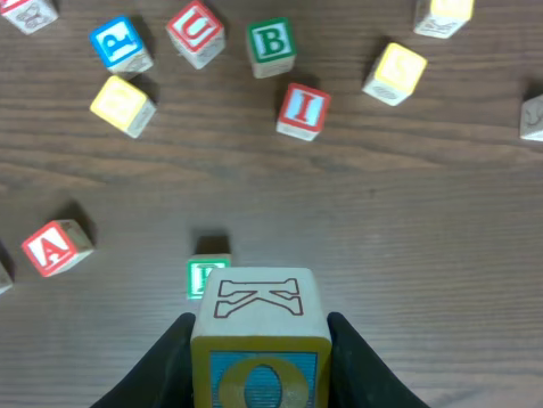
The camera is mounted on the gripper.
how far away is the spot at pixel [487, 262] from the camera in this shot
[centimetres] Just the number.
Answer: 30.3
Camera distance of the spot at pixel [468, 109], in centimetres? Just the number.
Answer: 30.4
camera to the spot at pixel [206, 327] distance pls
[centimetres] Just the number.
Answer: 7.6
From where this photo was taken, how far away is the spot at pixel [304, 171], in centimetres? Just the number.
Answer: 29.5
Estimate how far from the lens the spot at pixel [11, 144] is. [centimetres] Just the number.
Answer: 28.1
